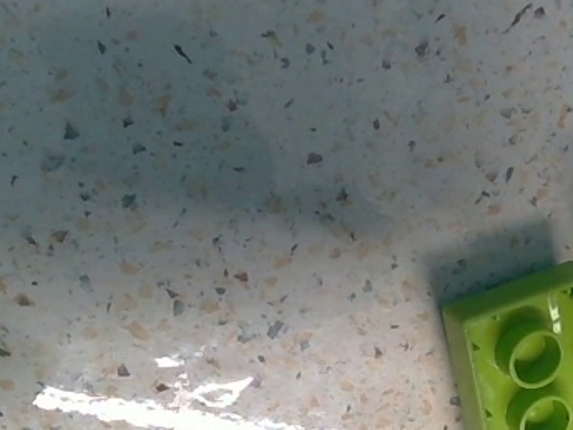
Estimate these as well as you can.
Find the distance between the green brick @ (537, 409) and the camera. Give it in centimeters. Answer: Looks like 13.9 cm.
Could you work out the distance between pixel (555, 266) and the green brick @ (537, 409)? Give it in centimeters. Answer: It's about 3.2 cm.
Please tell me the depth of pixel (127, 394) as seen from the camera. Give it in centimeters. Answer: I'd say 12.6 cm.
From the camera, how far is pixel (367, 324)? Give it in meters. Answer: Approximately 0.135 m.
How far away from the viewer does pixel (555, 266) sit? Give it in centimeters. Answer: The camera is 13.7 cm from pixel (555, 266).
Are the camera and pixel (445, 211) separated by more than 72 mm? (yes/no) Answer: Yes.
